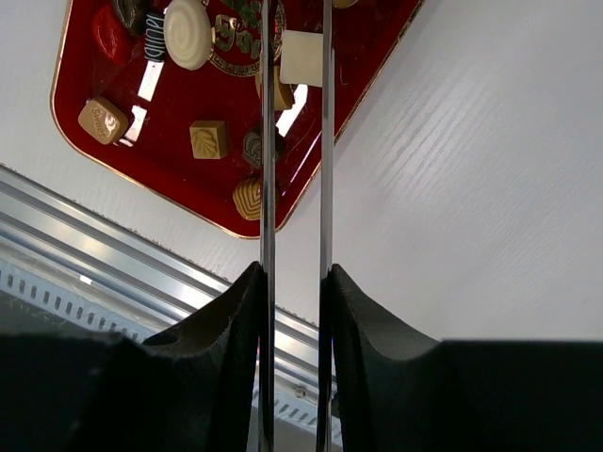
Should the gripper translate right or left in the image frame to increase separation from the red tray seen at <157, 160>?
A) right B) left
A) right
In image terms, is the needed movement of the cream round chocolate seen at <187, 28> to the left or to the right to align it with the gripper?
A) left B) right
B) right
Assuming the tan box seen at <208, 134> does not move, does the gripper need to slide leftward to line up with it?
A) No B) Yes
B) Yes
